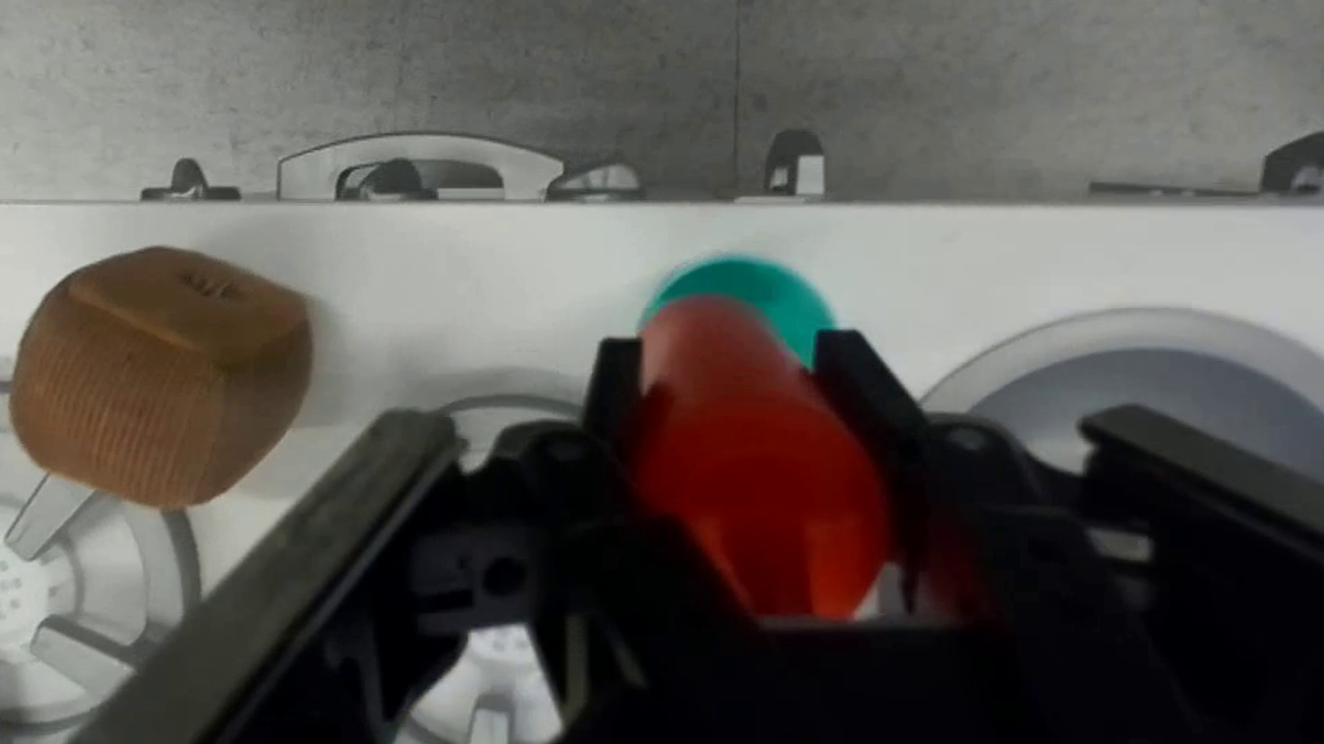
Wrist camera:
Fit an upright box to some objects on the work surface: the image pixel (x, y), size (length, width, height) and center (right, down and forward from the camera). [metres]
1. brown wooden block: [158, 378], [0.063, 0.058, 0.073], [-0.132, -0.001, 0.274] m

